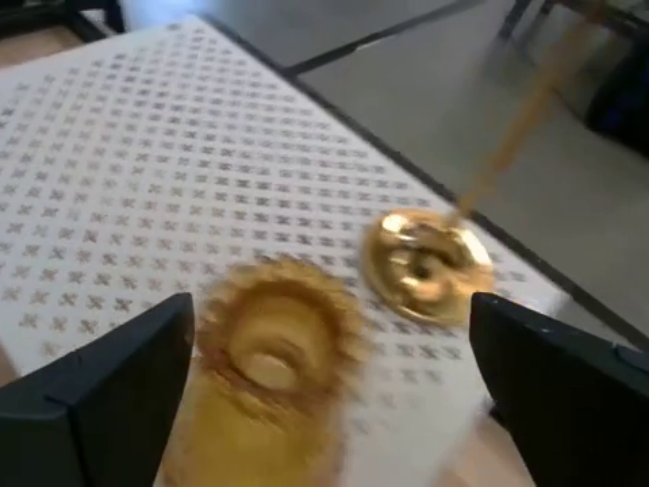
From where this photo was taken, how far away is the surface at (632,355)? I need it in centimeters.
~7.7 cm
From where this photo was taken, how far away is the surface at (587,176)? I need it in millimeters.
~1969 mm
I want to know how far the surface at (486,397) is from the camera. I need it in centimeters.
~19.4 cm
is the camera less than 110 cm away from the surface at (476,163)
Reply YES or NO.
NO
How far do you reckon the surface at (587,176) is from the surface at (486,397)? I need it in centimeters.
~210.8 cm
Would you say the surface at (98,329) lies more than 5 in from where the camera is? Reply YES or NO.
YES
